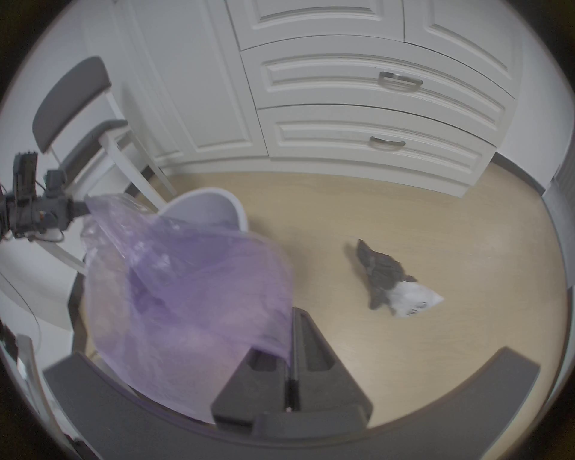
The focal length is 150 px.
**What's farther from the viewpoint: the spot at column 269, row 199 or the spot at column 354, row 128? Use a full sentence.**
In terms of distance to the camera, between the spot at column 269, row 199 and the spot at column 354, row 128 the larger belongs to the spot at column 269, row 199.

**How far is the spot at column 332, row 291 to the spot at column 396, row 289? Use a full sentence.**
The spot at column 332, row 291 and the spot at column 396, row 289 sit about 14.5 cm from each other.

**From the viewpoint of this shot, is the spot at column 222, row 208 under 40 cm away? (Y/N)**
Y.

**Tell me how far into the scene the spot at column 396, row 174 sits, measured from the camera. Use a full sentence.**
From the viewpoint of this photo, the spot at column 396, row 174 is 46.4 cm away.

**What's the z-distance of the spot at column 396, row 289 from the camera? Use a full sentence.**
The estimated depth of the spot at column 396, row 289 from the camera is 26.3 cm.

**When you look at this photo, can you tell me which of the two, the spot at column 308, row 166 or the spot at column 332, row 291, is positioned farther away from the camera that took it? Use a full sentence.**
Of the spot at column 308, row 166 and the spot at column 332, row 291, the more distant from the viewpoint is the spot at column 308, row 166.

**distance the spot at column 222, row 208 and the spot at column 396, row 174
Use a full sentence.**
The estimated distance from the spot at column 396, row 174 to the spot at column 222, row 208 is 56.3 cm.

